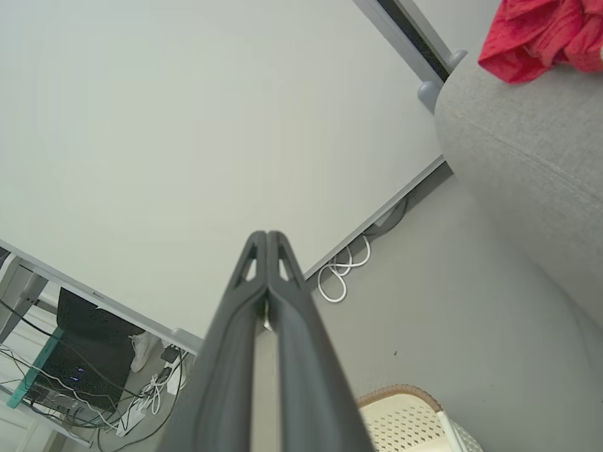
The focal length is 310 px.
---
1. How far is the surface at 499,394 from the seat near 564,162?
Approx. 15.6 inches
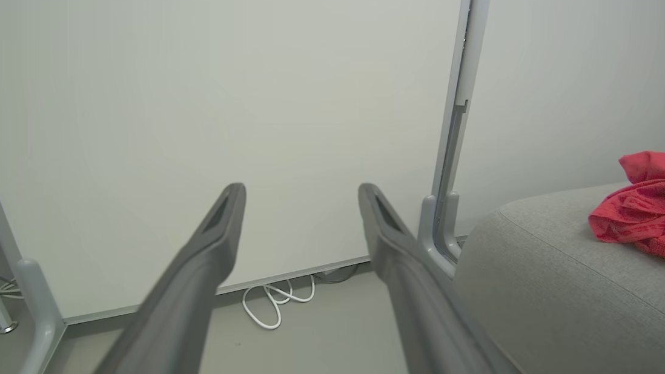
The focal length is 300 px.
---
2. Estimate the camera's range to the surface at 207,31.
Approx. 19.8 inches
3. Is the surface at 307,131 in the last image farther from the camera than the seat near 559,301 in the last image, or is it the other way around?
The surface at 307,131 in the last image
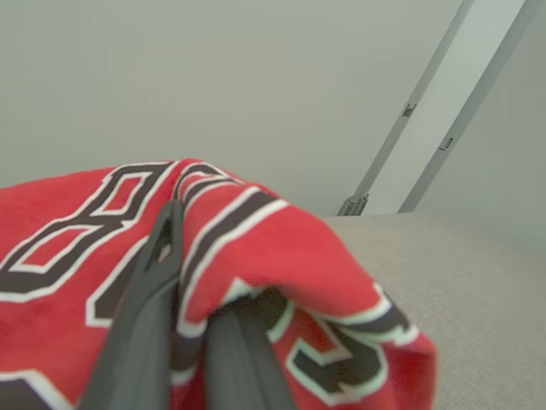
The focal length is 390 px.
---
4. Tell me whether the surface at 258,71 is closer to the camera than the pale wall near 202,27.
No
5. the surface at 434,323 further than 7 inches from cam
Yes
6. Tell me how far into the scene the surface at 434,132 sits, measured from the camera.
Approx. 41.9 inches
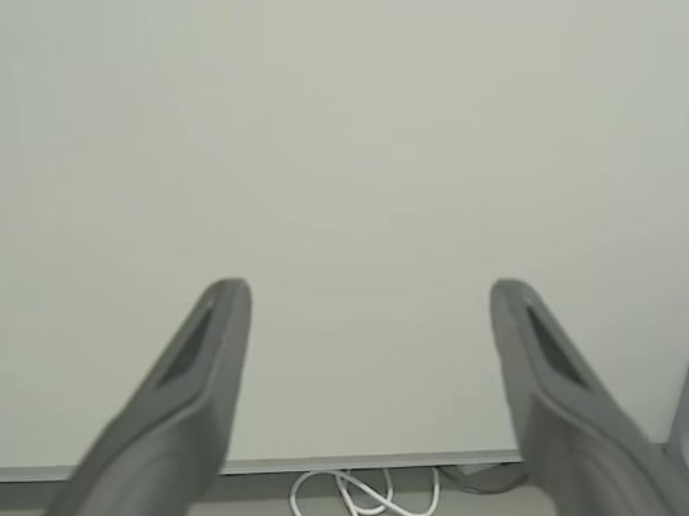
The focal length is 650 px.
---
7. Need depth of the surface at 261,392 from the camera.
Approx. 30.6 inches
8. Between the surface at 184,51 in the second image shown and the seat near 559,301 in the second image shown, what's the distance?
Approx. 28.7 inches
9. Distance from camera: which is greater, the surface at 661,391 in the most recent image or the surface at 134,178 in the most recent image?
The surface at 661,391 in the most recent image
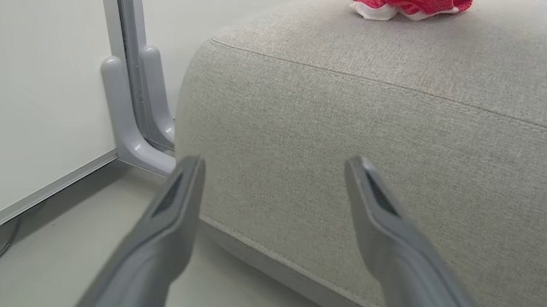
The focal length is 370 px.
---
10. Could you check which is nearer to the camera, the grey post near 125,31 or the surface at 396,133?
The surface at 396,133
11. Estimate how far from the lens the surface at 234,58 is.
Approx. 14.6 inches
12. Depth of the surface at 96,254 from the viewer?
Approx. 22.3 inches
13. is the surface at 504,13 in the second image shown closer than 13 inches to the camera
No
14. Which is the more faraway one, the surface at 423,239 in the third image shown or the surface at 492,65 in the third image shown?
The surface at 492,65 in the third image shown
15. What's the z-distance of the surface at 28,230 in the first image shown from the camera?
Approx. 28.6 inches
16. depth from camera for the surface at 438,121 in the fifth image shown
Approx. 10.7 inches
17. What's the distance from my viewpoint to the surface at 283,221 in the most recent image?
Approx. 15.1 inches
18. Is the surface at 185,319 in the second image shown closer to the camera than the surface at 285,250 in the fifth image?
Yes
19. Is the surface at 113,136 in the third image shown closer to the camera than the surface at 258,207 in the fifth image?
No
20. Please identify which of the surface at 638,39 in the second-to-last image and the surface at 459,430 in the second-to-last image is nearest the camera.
The surface at 638,39 in the second-to-last image
